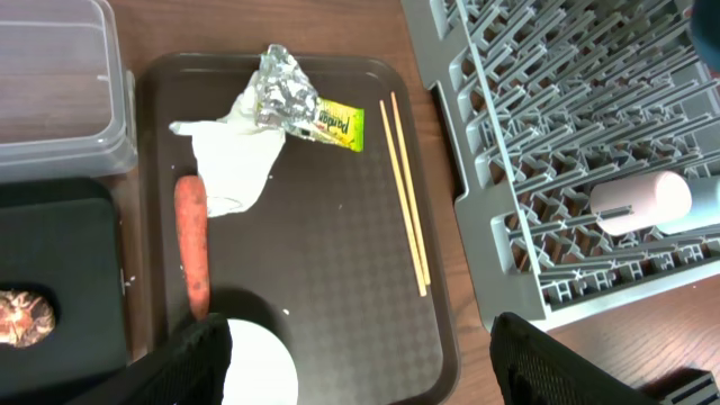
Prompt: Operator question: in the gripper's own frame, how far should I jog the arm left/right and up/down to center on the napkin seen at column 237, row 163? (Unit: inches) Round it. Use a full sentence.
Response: To center the napkin seen at column 237, row 163 on the tool axis, the gripper moves 5 inches left and 2 inches down.

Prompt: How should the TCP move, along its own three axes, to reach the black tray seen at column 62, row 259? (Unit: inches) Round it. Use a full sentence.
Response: Measured from the fingertips in the tool frame, the black tray seen at column 62, row 259 lies 10 inches left, 4 inches down and 8 inches forward.

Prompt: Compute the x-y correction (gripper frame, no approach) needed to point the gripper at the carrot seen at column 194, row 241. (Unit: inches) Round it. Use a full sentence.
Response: The alignment correction needed for the carrot seen at column 194, row 241 in the tool frame is 6 inches left and 4 inches down.

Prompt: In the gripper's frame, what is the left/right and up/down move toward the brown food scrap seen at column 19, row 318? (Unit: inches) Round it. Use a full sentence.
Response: In the gripper frame, pointing the fingers straight at the brown food scrap seen at column 19, row 318 calls for a shift of 11 inches left and 5 inches down.

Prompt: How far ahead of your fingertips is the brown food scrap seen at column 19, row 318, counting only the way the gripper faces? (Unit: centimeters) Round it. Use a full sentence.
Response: Along the tool axis, the brown food scrap seen at column 19, row 318 sits beyond the tool tip by 15 centimeters.

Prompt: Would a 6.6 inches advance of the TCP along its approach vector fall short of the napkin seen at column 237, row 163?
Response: Yes

